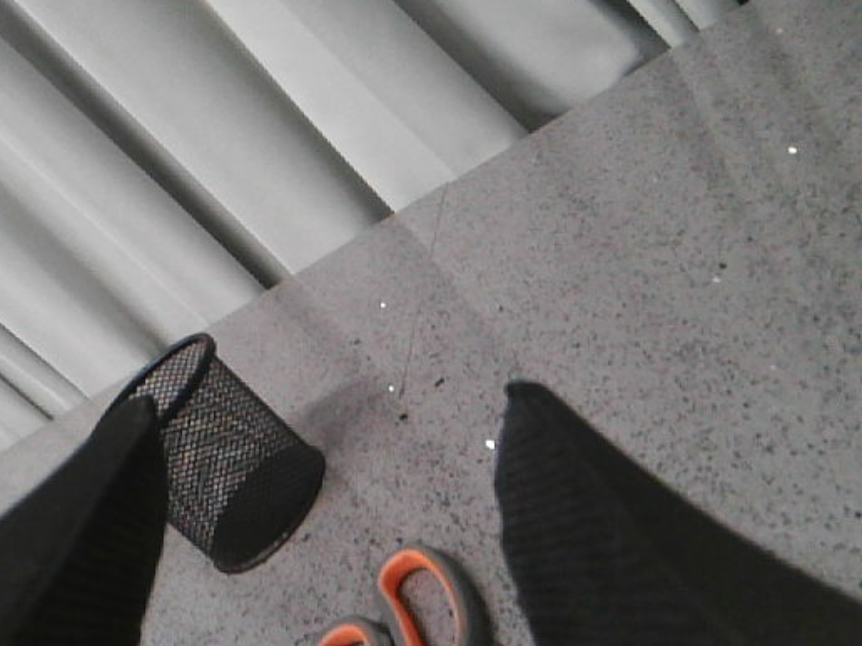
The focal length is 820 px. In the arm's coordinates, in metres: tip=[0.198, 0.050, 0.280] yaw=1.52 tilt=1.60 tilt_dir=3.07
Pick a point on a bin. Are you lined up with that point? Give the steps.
Bin: at (231, 478)
Going straight down, the gripper lands: below the image
Gap right in the image ≈ -0.154 m
Gap up in the image ≈ 0.246 m
Image right, in the arm's axes = (cos(yaw), sin(yaw)) = (cos(1.52), sin(1.52)) = (0.051, 0.999)
Image up, in the arm's axes = (-sin(yaw), cos(yaw)) = (-0.999, 0.051)
Move = gap right * image right + gap up * image up = -0.154 * (0.051, 0.999) + 0.246 * (-0.999, 0.051) = (-0.254, -0.141) m
Target = tip + move = (0.198, 0.050) + (-0.254, -0.141) = (-0.056, -0.091) m
Length of the move = sqrt((-0.254)^2 + (-0.141)^2) = 0.291 m
Lined up (within 0.02 m)? 0.291 >= 0.02, so no
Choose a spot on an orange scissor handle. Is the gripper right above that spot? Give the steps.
Orange scissor handle: at (420, 596)
Going straight down, the gripper lands: below the image
Gap right in the image ≈ -0.089 m
Gap up in the image ≈ 0.163 m
Image right, in the arm's axes = (cos(yaw), sin(yaw)) = (cos(1.52), sin(1.52)) = (0.051, 0.999)
Image up, in the arm's axes = (-sin(yaw), cos(yaw)) = (-0.999, 0.051)
Move = gap right * image right + gap up * image up = -0.089 * (0.051, 0.999) + 0.163 * (-0.999, 0.051) = (-0.167, -0.081) m
Target = tip + move = (0.198, 0.050) + (-0.167, -0.081) = (0.031, -0.031) m
Length of the move = sqrt((-0.167)^2 + (-0.081)^2) = 0.186 m
Lined up (within 0.02 m)? 0.186 >= 0.02, so no
